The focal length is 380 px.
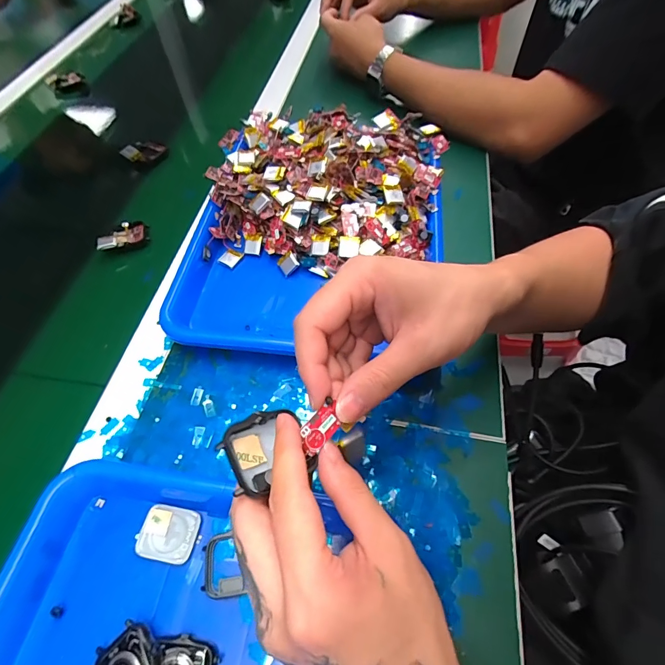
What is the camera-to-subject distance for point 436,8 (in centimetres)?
64.3

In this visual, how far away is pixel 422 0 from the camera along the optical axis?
628 millimetres

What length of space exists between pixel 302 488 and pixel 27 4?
1.420 m

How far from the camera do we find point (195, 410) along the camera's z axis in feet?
1.048

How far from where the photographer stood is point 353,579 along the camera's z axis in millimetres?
151

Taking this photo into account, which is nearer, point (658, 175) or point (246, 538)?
point (246, 538)

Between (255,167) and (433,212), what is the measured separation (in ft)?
0.658

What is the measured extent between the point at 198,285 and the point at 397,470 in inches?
9.79

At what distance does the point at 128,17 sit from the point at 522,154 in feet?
2.615

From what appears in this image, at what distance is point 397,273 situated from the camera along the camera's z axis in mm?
200

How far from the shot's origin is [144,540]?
264 millimetres

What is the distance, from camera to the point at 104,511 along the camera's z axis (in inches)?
10.99

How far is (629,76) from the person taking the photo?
403mm

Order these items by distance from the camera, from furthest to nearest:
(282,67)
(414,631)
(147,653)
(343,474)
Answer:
(282,67), (147,653), (343,474), (414,631)

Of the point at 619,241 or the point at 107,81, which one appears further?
the point at 107,81

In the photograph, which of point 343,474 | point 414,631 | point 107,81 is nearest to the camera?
point 414,631

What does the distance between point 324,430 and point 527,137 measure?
452 mm

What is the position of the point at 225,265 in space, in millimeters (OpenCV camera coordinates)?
(-110, -69, 391)

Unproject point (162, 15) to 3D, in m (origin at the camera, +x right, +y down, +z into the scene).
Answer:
(-0.410, -0.764, 0.917)

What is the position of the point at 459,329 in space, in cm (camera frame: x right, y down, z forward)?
(6.7, -0.1, 20.0)

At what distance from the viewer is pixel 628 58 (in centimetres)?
39.3

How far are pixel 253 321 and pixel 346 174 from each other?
175 millimetres
